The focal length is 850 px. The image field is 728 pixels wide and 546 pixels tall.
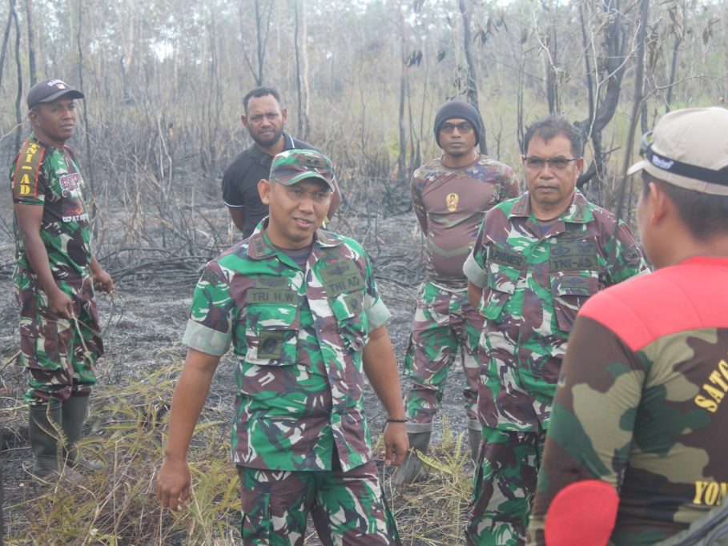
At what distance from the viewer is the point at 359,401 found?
2543 mm

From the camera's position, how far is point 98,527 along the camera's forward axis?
3.29 m

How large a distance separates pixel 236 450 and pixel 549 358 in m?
1.12

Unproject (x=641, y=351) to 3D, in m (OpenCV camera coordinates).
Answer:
(0.45, 0.13, 1.38)

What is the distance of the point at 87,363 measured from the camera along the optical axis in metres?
4.16

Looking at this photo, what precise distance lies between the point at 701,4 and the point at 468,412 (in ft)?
21.6

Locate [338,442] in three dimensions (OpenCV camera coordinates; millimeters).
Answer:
(-73, 484, 2417)

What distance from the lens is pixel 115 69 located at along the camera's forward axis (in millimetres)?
12241

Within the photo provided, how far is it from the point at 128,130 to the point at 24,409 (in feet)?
21.5

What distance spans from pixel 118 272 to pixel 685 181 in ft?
22.6

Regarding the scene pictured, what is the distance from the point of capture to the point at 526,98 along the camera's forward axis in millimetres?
15699

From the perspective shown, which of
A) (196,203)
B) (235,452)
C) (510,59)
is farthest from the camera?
(510,59)

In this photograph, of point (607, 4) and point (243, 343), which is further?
point (607, 4)

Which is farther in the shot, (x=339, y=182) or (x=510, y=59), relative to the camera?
(x=510, y=59)

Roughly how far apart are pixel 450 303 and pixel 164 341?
9.14 feet

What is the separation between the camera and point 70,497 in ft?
10.6

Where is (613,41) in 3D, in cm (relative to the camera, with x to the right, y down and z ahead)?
(206, -191, 701)

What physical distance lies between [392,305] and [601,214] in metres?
4.31

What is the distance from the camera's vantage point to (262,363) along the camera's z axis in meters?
2.41

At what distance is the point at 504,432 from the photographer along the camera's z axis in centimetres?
297

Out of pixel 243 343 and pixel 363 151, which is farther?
pixel 363 151

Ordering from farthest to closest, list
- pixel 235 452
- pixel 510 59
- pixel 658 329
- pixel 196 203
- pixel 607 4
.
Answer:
pixel 510 59 > pixel 196 203 > pixel 607 4 > pixel 235 452 > pixel 658 329

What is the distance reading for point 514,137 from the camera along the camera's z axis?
13.9m
